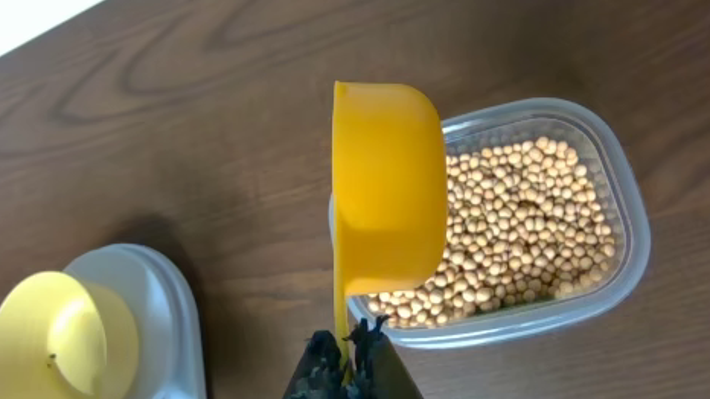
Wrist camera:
Q: Could you check which is nearer to the camera, pixel x=119, y=207 or pixel x=599, y=347?
A: Pixel x=599, y=347, I think.
Q: Estimate the distance from the camera to pixel x=23, y=264.
A: About 47.5 cm.
Q: Depth of pixel x=2, y=369 from the viewer?
A: 35.8 cm or so.
Q: how far away is pixel x=416, y=361 from the camera in this shot
A: Maybe 33.3 cm.
Q: how far is pixel x=416, y=361 from pixel x=640, y=395 in real life
A: It comes to 13.1 cm.
Q: From the camera, how far is pixel x=675, y=218?
A: Around 29.8 cm.
Q: Length of the straight line joining pixel x=23, y=264 and pixel x=119, y=207?
A: The distance is about 13.0 cm.
Q: Depth estimate for pixel x=640, y=395, please.
A: The depth is 28.9 cm.
